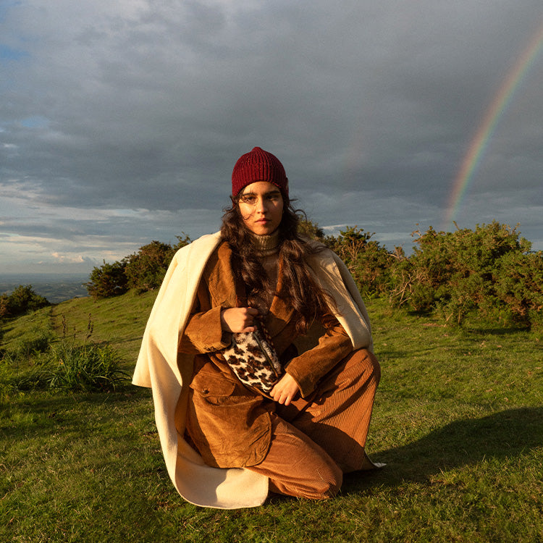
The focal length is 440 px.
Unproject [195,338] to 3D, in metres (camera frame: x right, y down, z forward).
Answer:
(-0.45, 0.40, 2.61)

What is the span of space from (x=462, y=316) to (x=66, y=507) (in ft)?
36.3

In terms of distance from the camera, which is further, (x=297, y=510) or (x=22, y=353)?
(x=22, y=353)

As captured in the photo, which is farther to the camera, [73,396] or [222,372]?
[73,396]

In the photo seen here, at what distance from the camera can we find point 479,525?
2.39 m

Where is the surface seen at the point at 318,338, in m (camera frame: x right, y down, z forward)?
(0.32, 0.46, 3.03)

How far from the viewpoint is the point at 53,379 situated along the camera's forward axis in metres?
6.79

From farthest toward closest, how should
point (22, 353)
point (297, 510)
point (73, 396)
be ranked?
point (22, 353)
point (73, 396)
point (297, 510)

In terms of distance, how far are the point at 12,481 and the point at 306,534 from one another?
8.06 ft

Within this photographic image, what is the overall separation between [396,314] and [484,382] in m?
6.50

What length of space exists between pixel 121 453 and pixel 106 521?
1279mm

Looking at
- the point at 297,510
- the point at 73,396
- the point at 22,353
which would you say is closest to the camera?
the point at 297,510

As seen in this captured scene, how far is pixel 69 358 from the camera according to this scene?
714cm

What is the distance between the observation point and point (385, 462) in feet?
11.5

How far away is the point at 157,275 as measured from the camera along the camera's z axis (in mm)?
25719

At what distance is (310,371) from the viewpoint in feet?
8.69

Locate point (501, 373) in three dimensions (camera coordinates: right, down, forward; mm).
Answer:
(4019, 1791, 7629)

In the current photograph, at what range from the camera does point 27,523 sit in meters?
2.70

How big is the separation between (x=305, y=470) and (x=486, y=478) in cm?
130

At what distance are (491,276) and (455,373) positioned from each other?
508 centimetres

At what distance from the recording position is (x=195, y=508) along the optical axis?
9.03ft

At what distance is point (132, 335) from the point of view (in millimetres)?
16328

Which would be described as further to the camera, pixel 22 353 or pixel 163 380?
pixel 22 353
